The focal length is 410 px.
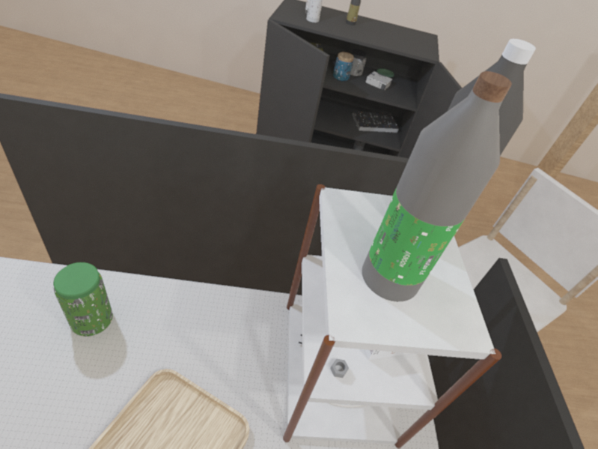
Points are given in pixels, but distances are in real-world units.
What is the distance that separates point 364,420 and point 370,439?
35mm

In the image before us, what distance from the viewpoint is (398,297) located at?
1.864ft

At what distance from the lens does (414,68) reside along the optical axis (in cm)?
193.0

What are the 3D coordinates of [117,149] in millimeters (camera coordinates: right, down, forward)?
(-476, -196, 1074)

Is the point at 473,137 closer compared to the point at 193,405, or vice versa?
the point at 473,137

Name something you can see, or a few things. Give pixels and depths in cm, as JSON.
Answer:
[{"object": "bottle", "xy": [436, 191], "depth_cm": 43.6}, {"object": "nut", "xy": [340, 363], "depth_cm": 69.2}, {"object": "jar", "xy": [83, 298], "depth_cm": 77.9}]

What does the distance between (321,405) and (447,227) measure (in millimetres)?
528

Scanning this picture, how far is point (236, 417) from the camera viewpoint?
801 millimetres

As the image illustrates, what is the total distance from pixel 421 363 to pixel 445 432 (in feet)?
1.457

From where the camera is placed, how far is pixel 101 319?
2.790ft

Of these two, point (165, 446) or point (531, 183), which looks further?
point (531, 183)

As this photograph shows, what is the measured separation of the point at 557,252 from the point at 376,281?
1397 millimetres

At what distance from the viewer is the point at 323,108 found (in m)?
2.054

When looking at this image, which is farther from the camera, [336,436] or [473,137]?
[336,436]

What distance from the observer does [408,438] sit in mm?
771

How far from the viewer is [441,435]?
1.055 meters

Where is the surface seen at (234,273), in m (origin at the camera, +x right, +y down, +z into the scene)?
(-0.225, 0.170, 1.432)

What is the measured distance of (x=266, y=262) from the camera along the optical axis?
138.4 centimetres
